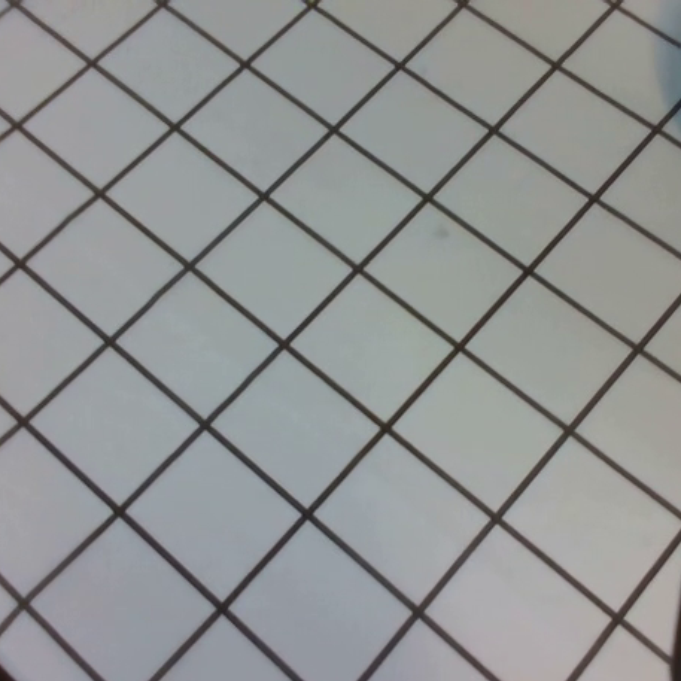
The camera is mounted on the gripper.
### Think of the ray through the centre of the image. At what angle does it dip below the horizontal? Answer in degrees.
66°

